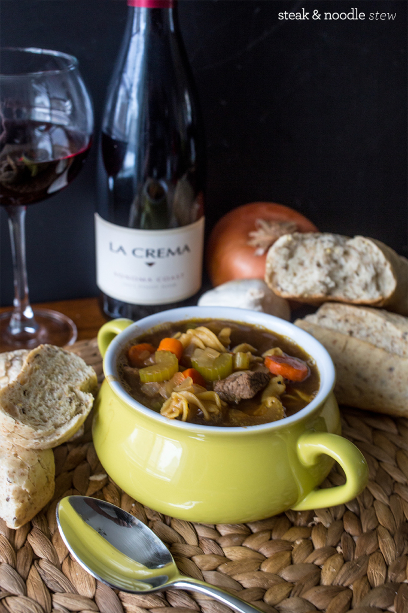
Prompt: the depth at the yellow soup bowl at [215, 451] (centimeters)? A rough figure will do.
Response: About 45 centimeters.

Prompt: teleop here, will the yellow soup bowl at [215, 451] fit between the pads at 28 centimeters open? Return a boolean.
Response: True

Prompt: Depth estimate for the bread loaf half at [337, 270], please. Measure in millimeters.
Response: About 624 millimeters.

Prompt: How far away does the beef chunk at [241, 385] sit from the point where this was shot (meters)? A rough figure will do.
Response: About 0.47 meters.

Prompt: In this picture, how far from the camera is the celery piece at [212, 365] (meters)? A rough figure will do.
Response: About 0.49 meters.

